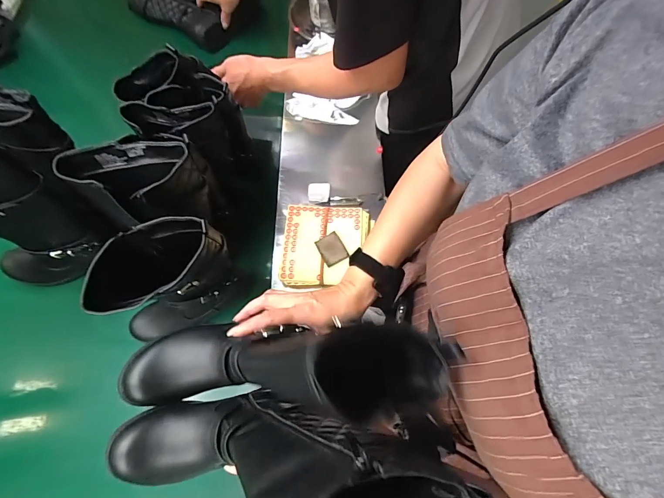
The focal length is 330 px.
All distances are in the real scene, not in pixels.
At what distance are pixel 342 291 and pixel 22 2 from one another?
1.419 metres

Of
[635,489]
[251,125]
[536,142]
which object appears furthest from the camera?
[251,125]

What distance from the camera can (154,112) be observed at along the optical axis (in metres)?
0.523

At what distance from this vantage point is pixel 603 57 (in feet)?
0.733

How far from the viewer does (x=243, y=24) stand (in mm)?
1228

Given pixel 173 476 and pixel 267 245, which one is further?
pixel 267 245

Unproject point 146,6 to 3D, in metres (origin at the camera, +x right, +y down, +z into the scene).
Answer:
(-0.553, -0.723, 0.995)

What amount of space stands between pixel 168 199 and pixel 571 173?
18.83 inches

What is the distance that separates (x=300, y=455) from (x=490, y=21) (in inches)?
26.66

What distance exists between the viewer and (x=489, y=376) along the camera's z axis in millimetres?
237

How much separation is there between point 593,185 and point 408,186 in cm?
25.3

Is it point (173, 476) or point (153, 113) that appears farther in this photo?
point (153, 113)

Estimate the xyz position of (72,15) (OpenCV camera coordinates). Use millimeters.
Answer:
(-840, -754, 1081)

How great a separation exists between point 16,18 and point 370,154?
3.930ft

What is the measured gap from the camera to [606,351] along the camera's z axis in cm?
18.4

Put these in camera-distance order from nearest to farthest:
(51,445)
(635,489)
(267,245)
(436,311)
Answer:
(635,489) → (436,311) → (51,445) → (267,245)

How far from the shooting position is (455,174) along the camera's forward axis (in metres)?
0.388

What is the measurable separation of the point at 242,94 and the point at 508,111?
514 mm

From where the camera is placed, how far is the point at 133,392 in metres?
0.350

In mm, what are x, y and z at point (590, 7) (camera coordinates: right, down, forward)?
(185, -173, 239)

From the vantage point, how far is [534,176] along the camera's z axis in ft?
0.764

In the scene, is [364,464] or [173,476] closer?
[364,464]

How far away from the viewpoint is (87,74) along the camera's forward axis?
1.192m
